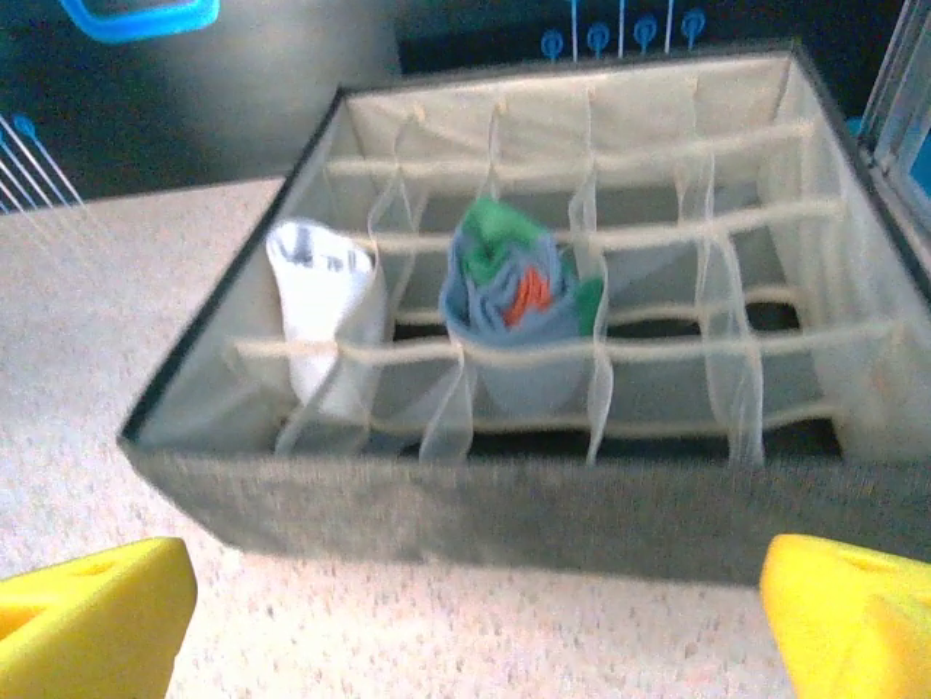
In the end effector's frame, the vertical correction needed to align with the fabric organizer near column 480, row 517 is 3 inches down.
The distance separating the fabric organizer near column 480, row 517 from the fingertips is 5 inches.
